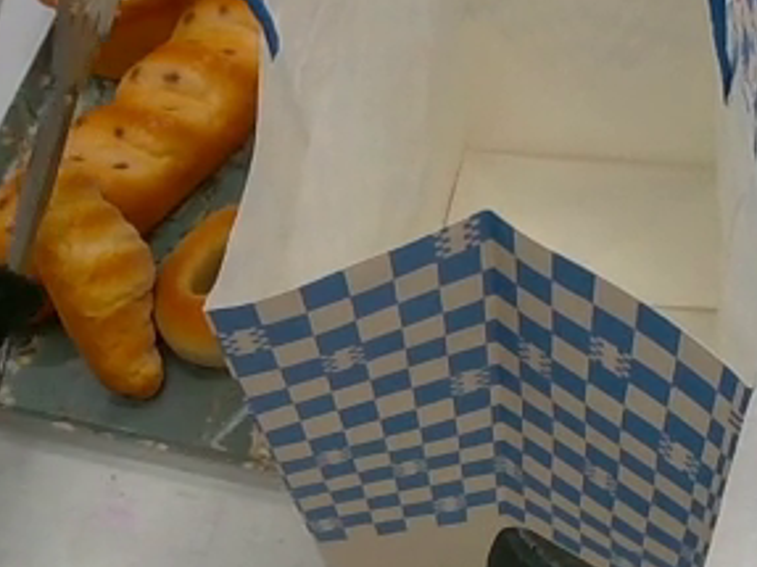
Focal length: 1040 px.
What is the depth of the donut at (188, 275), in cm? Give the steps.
Real span ≈ 7.7 cm
Edge pixels: (186, 360), (198, 226)
Span in pixels = sqrt((198 - 186)^2 + (360 - 226)^2) = 135 px
Distance = focal length * real span / span in pixels = 1040 * 7.7 / 135 = 59.3 cm
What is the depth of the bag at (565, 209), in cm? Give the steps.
Real span ≈ 12.4 cm
Edge pixels: (243, 204), (754, 213)
Span in pixels = sqrt((754 - 243)^2 + (213 - 204)^2) = 511 px
Distance = focal length * real span / span in pixels = 1040 * 12.4 / 511 = 25.2 cm
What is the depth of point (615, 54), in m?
0.463
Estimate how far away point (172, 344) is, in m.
0.564
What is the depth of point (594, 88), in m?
0.492
